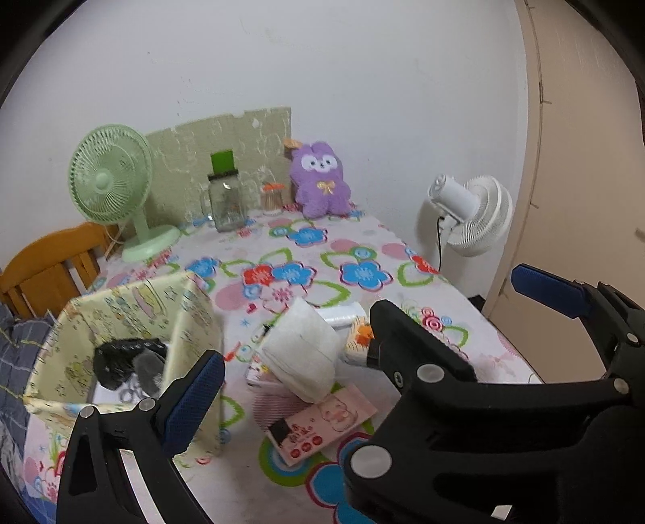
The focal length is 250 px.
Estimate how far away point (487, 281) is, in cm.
121.5
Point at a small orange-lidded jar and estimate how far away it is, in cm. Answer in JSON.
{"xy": [271, 197], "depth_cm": 57.6}
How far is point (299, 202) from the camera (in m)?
0.58
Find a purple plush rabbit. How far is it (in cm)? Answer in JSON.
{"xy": [320, 177], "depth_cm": 54.7}
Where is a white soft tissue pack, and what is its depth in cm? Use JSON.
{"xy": [302, 350], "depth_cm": 19.9}
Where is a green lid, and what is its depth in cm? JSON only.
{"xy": [222, 161], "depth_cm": 45.5}
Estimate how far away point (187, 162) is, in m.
0.53
